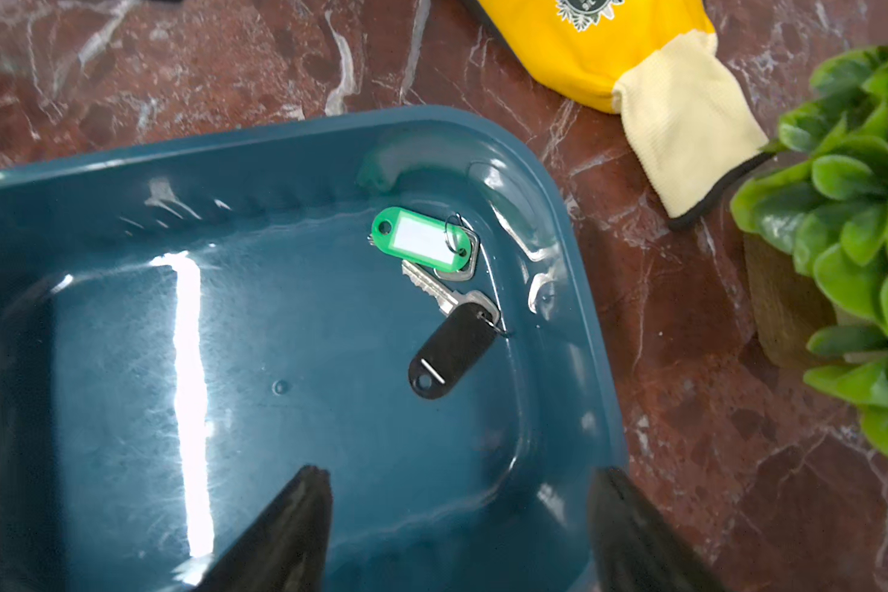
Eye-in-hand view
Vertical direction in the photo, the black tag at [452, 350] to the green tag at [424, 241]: up.
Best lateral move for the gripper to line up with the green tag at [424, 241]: left.
